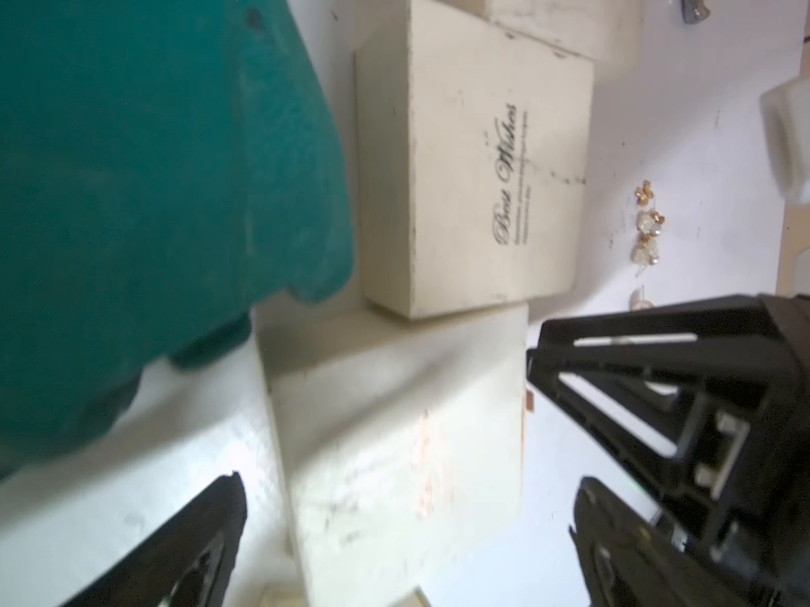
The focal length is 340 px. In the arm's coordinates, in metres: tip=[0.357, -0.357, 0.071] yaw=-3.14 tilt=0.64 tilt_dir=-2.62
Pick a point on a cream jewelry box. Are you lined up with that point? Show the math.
Cream jewelry box: pixel (398, 446)
Where the gripper would land if lowered vertically: (387, 469)
Error right in the image ≈ 0.004 m
Error up in the image ≈ 0.006 m
Image right, in the arm's axes = (cos(yaw), sin(yaw)) = (cos(-3.14), sin(-3.14)) = (-1.000, -0.002)
Image up, in the arm's axes = (-sin(yaw), cos(yaw)) = (0.002, -1.000)
Move = error right * image right + error up * image up = 0.004 * (-1.000, -0.002) + 0.006 * (0.002, -1.000) = (-0.004, -0.006) m
Goal = tip + move = (0.357, -0.357) + (-0.004, -0.006) = (0.353, -0.363) m
Length of the move = sqrt((-0.004)^2 + (-0.006)^2) = 0.007 m
Lined up (within 0.02 m)? 0.007 < 0.02, so yes
